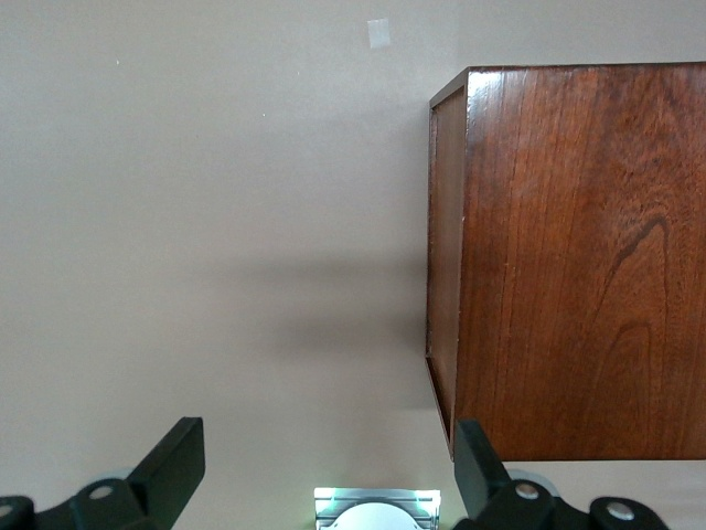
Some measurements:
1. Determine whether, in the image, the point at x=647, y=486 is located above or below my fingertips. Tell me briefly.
The point at x=647, y=486 appears below the fingertips in the image.
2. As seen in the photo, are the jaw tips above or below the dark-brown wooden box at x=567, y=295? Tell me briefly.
The jaw tips appear below the dark-brown wooden box at x=567, y=295 in the photo.
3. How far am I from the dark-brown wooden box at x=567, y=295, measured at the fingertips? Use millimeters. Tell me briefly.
roughly 272 mm
